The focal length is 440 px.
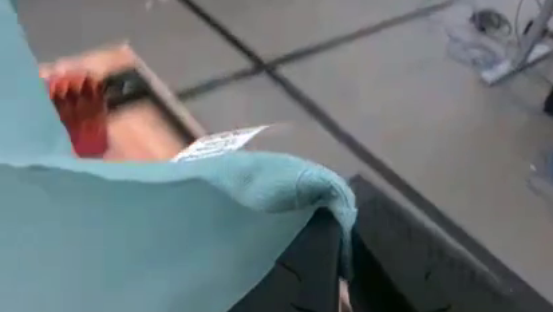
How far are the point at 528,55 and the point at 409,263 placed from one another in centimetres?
295.6

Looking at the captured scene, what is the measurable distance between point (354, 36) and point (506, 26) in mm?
1192

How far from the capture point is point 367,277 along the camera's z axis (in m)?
0.08

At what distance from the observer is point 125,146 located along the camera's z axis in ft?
2.40

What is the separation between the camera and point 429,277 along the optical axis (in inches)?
2.67

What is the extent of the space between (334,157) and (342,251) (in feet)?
6.08

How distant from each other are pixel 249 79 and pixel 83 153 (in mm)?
1628

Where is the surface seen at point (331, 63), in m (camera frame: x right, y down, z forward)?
(0.313, -0.524, 2.449)

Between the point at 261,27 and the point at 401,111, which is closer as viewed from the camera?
the point at 401,111

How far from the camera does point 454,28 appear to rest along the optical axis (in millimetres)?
2870

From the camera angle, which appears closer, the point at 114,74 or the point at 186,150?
the point at 186,150

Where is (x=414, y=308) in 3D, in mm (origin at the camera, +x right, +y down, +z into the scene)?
(19, 21, 60)

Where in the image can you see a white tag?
(218, 145)

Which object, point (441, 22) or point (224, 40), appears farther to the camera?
point (441, 22)

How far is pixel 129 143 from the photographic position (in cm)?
73.8

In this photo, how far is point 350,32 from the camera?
106.49 inches

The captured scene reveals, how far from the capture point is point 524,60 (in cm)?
254.4

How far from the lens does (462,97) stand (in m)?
2.33
